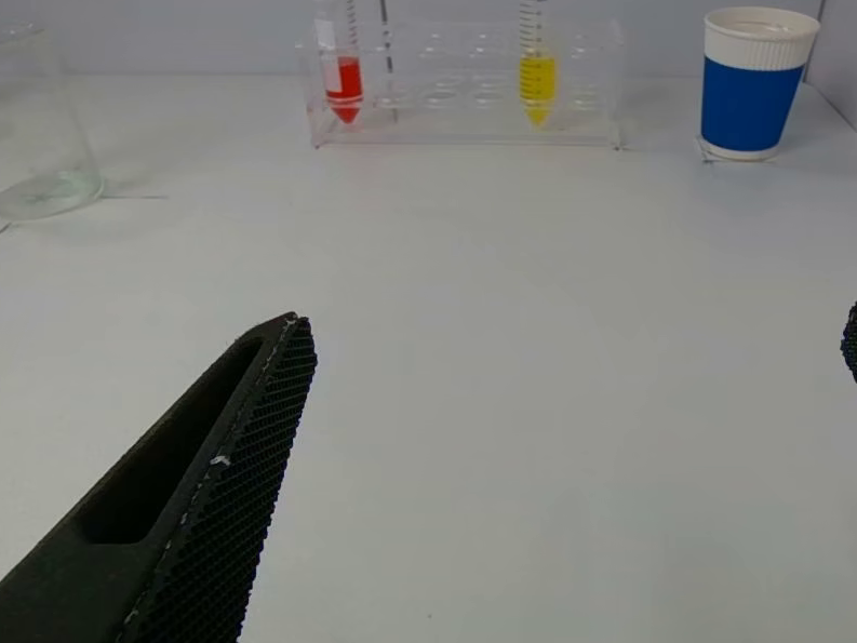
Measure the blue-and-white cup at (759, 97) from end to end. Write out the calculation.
Physical size ~ 10.9 cm
Edge pixels: (757, 159), (763, 8)
Apparent size = sqrt((763 - 757)**2 + (159 - 8)**2) = 151 px
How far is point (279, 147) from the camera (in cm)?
54.2
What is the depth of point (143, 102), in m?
0.62
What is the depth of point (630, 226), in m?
0.44
